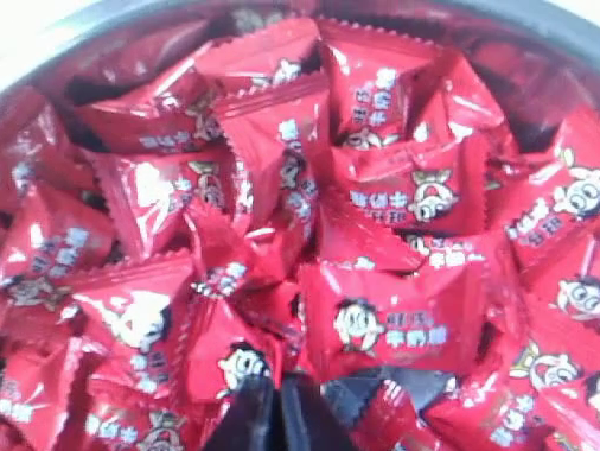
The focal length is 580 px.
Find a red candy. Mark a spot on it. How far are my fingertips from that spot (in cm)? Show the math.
Where the fingertips would meet: at (277, 415), depth ≈ 12.0 cm
Red candy: at (59, 236), depth ≈ 13.9 cm
Forward = object depth - fingertip depth = 13.9 - 12.0 = 1.9 cm
Right of the fingertips ≈ -5.1 cm
Down from the fingertips ≈ -3.7 cm
Straight-line distance = sqrt(forward^2 + right^2 + down^2) = sqrt(1.9^2 + (-5.1)^2 + (-3.7)^2) = 6.6 cm
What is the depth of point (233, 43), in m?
0.14
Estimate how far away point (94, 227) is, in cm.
14.4
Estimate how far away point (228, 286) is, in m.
0.15
